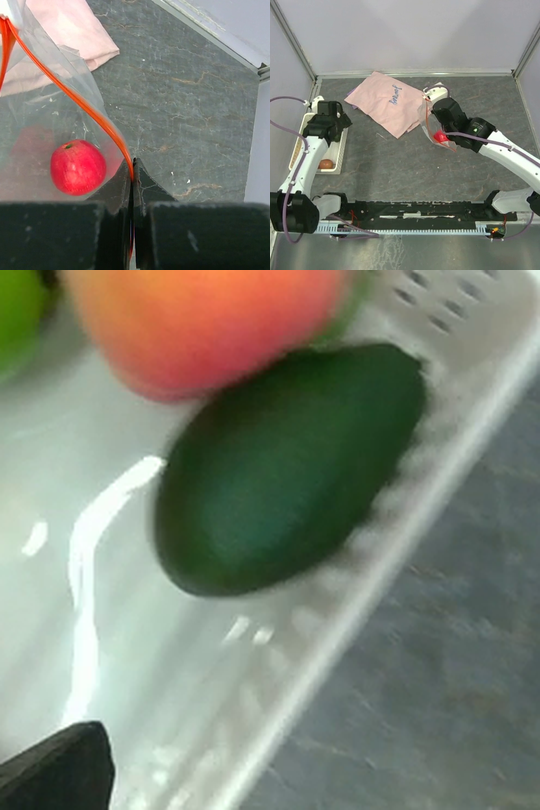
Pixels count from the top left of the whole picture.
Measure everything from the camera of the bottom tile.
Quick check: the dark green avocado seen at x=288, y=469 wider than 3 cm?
Yes.

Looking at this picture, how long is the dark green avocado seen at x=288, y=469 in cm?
9.8

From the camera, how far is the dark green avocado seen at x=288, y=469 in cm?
23.5

